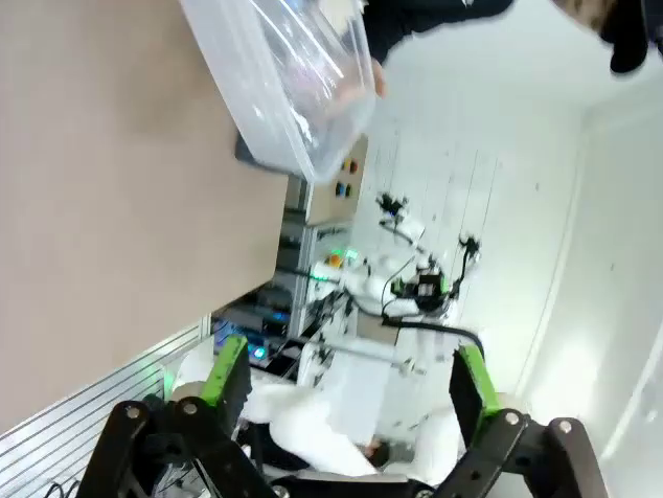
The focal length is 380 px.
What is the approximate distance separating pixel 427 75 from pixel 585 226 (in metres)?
2.097

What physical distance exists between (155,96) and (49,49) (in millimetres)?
196

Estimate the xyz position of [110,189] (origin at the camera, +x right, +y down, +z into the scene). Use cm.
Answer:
(-28.9, -7.8, 43.4)

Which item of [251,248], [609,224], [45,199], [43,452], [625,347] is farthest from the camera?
[609,224]

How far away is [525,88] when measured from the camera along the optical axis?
3.123m

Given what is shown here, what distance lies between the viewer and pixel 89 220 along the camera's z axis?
0.409 m

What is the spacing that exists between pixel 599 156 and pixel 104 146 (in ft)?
11.961

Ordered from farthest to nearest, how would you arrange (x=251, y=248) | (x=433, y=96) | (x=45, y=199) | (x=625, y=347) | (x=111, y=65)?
(x=433, y=96)
(x=625, y=347)
(x=251, y=248)
(x=111, y=65)
(x=45, y=199)

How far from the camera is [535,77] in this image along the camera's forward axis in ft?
9.303

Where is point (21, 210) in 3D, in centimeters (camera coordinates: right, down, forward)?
(-32.9, -4.2, 30.5)

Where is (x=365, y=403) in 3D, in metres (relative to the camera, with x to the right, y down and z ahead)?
(0.197, 0.892, 2.066)

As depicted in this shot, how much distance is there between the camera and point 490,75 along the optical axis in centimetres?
313.4

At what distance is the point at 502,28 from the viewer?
231.6 centimetres

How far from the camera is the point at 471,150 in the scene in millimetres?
3427

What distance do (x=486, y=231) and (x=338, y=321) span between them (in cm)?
175.2

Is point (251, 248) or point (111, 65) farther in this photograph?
point (251, 248)

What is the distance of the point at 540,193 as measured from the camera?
3286 millimetres

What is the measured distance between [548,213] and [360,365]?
2.510m

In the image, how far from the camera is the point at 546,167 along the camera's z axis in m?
3.236

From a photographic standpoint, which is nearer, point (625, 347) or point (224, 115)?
point (224, 115)

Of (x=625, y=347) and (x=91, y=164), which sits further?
(x=625, y=347)

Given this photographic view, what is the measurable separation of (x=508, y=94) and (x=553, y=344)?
8.059ft

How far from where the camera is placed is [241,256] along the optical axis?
2.775 ft
